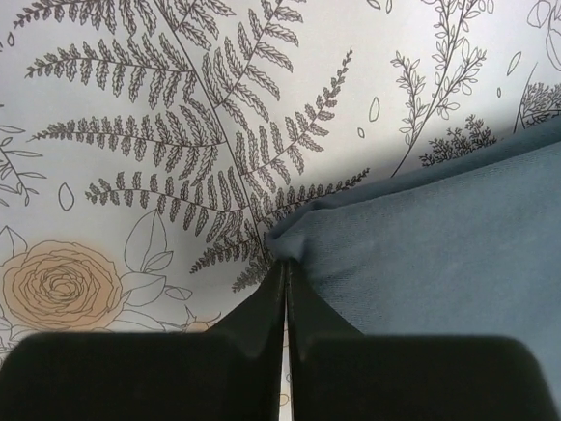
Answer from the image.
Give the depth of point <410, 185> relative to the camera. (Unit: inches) 5.7 in
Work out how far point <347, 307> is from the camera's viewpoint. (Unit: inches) 5.9 in
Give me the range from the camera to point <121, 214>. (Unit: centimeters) 13.0 cm
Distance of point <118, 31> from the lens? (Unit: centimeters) 10.9 cm
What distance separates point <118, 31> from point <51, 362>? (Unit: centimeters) 10.3 cm
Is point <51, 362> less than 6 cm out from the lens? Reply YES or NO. YES
